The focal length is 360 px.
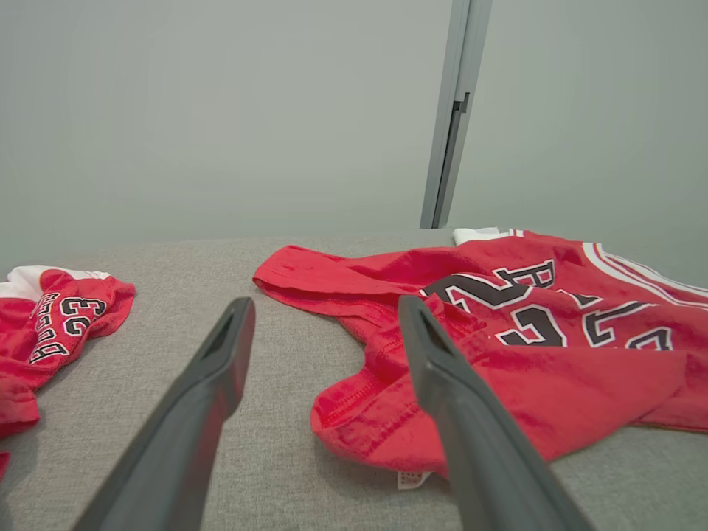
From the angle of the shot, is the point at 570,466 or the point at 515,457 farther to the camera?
the point at 570,466

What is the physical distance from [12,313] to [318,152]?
1.649ft

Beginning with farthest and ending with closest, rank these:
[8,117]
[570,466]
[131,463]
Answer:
[8,117]
[570,466]
[131,463]

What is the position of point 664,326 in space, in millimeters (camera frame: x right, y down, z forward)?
(221, 43, 265)

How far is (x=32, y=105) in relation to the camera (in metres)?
0.517

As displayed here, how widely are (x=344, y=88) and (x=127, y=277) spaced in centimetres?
45.6

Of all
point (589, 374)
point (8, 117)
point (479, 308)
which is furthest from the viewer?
point (8, 117)

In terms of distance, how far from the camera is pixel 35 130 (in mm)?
534

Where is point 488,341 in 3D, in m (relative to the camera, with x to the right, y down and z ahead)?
(0.087, 0.049, 0.242)

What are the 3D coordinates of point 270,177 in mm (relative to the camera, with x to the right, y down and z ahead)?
(-152, -160, 651)

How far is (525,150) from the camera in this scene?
727mm

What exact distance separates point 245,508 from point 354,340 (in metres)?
0.122

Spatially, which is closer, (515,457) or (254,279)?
(515,457)

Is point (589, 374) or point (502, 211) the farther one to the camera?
point (502, 211)

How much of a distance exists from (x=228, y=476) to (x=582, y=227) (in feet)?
2.892

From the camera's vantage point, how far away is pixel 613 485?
0.185 m

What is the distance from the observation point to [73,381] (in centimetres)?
22.0

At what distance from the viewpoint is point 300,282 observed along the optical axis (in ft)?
0.955

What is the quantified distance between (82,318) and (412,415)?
23.0 centimetres

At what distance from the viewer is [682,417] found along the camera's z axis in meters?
0.212

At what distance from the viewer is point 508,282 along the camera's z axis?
0.278m

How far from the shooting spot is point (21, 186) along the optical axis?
22.47 inches

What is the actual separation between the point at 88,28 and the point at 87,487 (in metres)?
0.611
